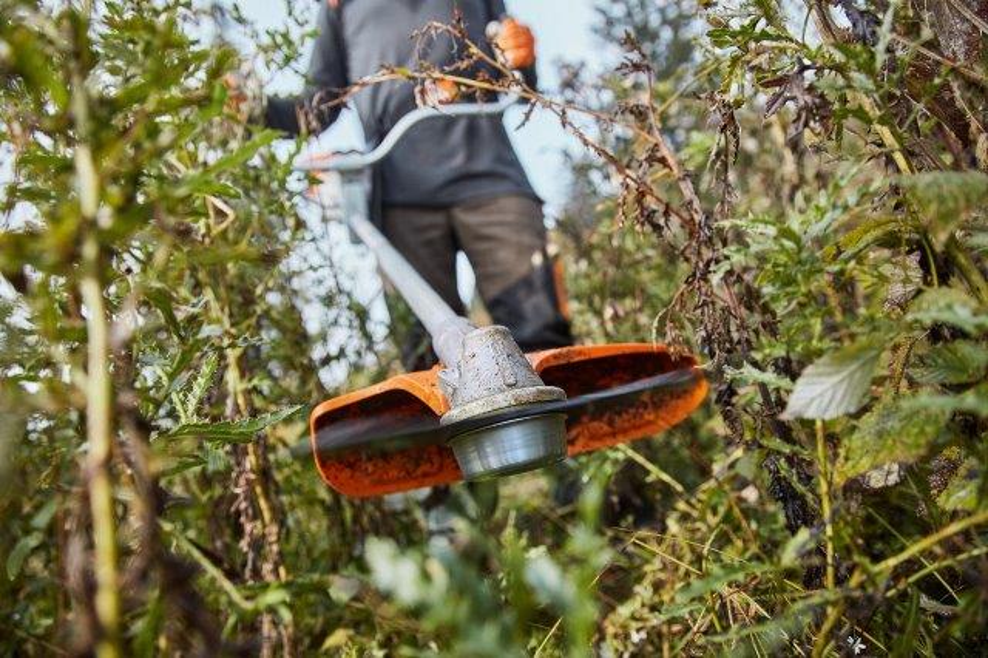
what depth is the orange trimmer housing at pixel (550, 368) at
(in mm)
1166mm
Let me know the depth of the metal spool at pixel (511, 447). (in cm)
92.6cm
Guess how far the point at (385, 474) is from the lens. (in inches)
45.2in
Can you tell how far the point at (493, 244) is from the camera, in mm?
1650mm
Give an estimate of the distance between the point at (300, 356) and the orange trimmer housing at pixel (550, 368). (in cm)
35.5cm
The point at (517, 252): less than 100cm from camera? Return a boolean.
false
